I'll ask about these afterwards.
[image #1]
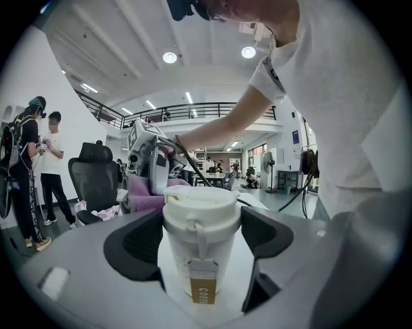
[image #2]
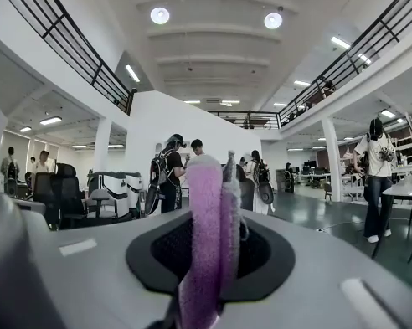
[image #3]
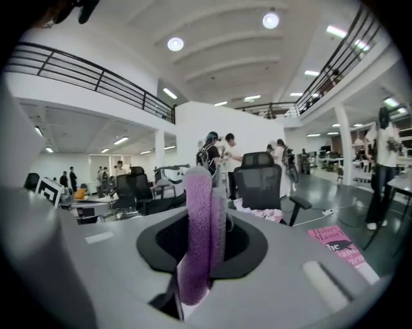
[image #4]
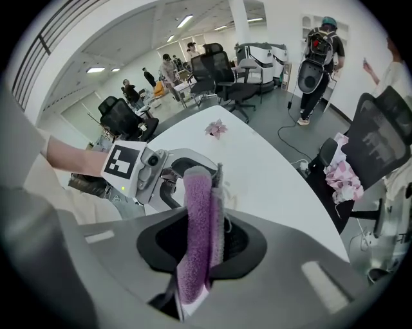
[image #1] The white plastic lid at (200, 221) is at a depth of 0.06 meters.
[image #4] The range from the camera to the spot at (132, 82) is 3.39 meters.
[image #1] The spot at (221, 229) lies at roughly 0.06 meters from the camera.
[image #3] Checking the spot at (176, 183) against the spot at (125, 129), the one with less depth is the spot at (176, 183).
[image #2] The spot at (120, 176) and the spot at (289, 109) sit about 6.03 meters from each other.
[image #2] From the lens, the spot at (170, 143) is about 1.92 meters away.
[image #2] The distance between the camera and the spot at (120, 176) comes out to 2.27 meters.
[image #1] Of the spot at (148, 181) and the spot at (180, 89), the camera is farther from the spot at (180, 89).
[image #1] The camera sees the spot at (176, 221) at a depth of 0.06 meters.
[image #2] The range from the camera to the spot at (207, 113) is 3.41 meters.
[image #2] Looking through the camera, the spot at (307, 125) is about 3.28 meters away.
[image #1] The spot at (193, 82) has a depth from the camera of 4.33 meters.
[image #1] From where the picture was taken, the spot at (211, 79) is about 3.99 meters away.
